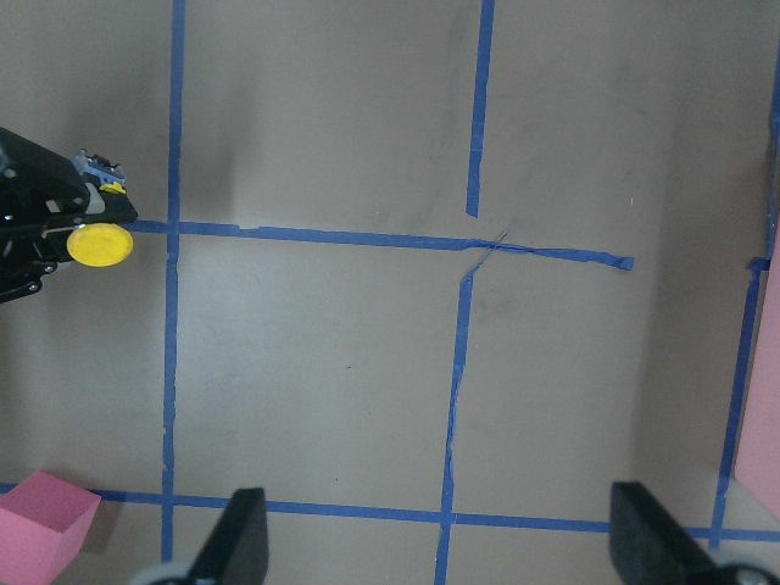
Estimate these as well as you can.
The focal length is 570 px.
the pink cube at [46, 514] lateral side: Left.
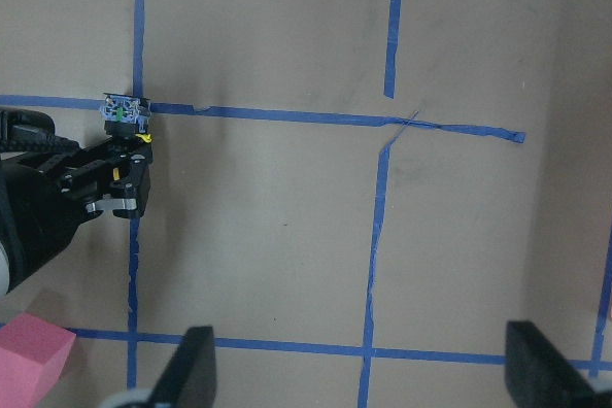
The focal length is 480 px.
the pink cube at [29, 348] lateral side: Left.
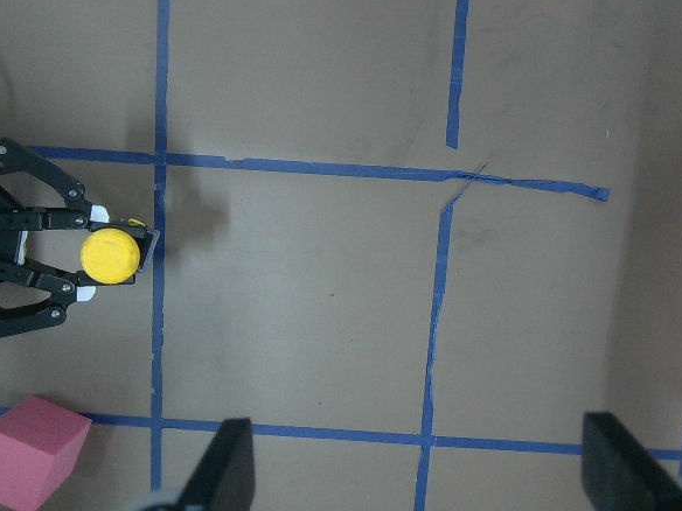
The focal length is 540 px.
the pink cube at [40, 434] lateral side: Left.
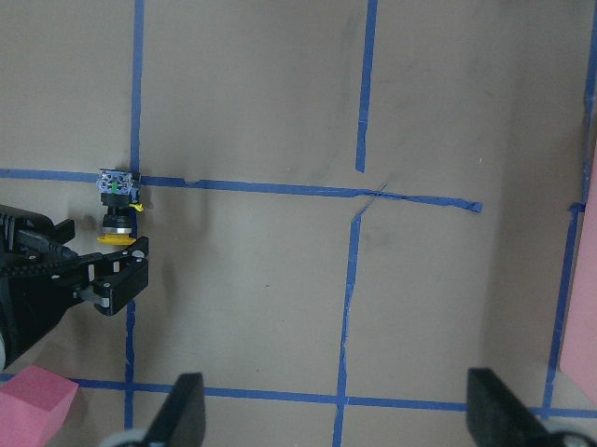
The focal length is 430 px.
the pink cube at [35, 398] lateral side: Left.
